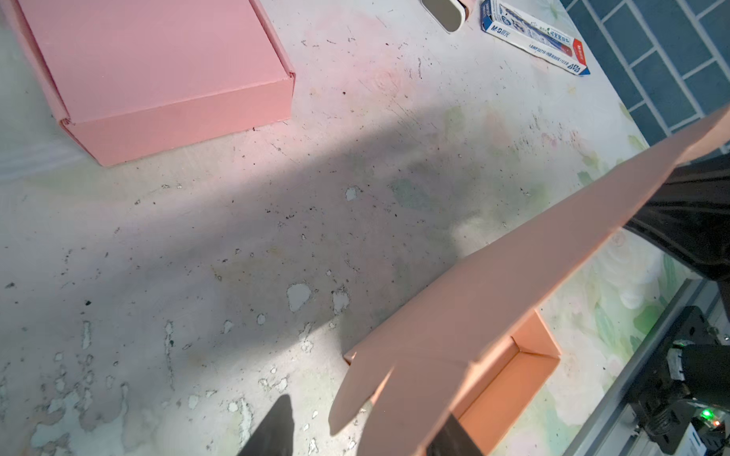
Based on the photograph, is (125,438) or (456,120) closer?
(125,438)

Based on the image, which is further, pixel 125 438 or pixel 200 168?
pixel 200 168

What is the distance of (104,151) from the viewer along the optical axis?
183 mm

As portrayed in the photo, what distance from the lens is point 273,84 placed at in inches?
8.55

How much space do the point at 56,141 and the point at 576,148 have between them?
573mm

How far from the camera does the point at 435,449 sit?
0.069 meters

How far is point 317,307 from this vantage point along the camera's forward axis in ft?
0.705

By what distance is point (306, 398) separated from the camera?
19.1 centimetres

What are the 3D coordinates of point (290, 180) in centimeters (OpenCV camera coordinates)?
(-6.7, -3.8, 24.1)

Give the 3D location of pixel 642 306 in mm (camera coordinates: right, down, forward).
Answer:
(369, 98, 360)

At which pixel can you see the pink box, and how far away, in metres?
(158, 62), 0.188 metres

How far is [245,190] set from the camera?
224 millimetres

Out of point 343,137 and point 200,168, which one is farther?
point 343,137

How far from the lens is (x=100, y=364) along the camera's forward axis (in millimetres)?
158

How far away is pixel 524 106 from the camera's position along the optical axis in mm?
395

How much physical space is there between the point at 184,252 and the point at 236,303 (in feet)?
0.173

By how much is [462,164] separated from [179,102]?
0.275 meters

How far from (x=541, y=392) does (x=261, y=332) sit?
0.280 meters
